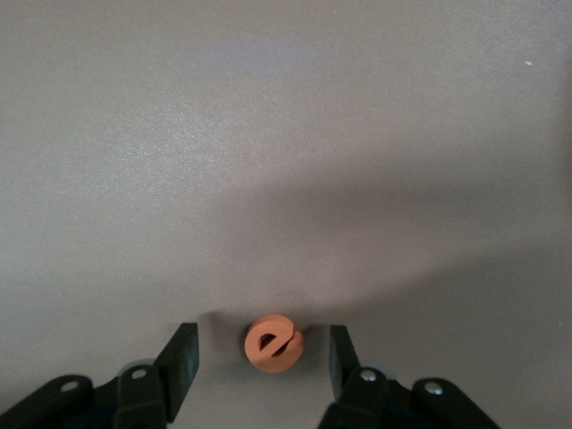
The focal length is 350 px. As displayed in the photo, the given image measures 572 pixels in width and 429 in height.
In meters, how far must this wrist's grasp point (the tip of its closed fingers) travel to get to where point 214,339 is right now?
0.03

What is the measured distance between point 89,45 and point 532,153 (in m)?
0.20

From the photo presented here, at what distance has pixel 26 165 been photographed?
16.2 centimetres

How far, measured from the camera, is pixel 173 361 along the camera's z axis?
125 millimetres

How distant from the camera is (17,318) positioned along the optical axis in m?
0.17

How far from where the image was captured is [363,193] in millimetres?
155

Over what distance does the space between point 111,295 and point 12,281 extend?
0.167 ft

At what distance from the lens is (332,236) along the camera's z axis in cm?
15.8

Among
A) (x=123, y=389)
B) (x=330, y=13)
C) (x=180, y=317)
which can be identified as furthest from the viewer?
(x=180, y=317)

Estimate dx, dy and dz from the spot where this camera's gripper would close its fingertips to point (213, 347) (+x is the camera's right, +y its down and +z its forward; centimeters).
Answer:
(-2.6, 0.4, 0.4)

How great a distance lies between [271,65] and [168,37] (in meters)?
0.05

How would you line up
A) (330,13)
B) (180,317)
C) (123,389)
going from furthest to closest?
(180,317), (330,13), (123,389)

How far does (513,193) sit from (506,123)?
0.100 feet

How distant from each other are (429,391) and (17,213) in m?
0.19

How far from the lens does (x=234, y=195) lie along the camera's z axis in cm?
15.8

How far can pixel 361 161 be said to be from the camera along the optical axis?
15.3 centimetres

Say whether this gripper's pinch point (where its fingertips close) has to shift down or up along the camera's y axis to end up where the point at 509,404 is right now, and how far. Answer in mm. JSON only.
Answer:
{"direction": "down", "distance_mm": 30}

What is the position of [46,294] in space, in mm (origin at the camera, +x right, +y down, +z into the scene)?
(-120, 39, 170)

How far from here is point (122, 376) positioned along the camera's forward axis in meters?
0.11

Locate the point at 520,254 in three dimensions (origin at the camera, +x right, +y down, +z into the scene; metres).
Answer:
(0.104, 0.017, 0.154)

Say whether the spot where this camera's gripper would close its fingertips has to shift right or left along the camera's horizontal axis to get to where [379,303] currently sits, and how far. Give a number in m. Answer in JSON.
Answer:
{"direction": "right", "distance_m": 0.053}

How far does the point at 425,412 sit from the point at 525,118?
0.413ft

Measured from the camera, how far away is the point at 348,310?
162 millimetres

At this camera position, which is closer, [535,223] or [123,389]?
[123,389]

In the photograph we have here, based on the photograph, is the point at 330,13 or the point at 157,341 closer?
the point at 330,13

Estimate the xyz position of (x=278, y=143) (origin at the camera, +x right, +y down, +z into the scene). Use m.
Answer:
(-0.004, -0.032, 0.154)

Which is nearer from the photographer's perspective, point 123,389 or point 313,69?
point 123,389
